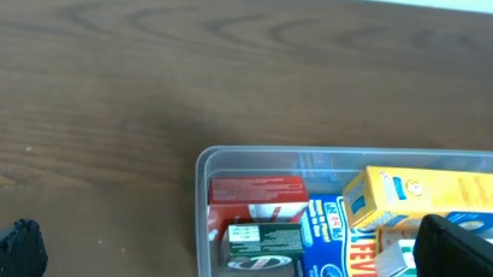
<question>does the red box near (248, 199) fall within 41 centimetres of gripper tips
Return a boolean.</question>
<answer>True</answer>
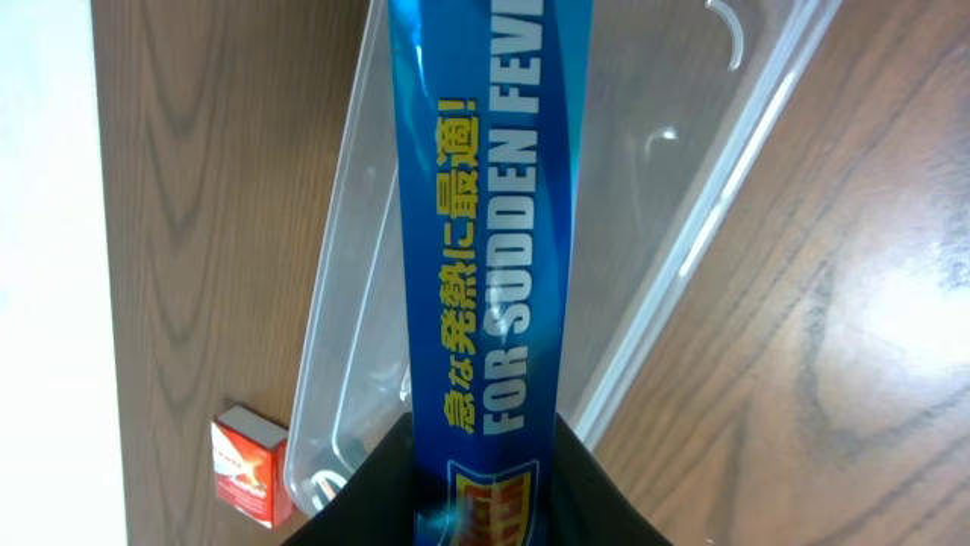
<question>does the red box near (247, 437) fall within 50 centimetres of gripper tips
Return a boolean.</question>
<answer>True</answer>
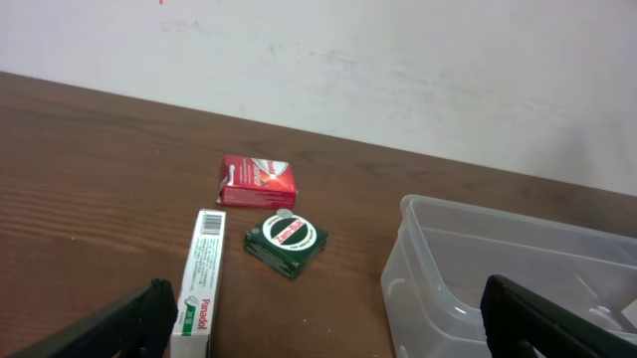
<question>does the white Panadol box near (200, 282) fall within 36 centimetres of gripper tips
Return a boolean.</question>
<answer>True</answer>
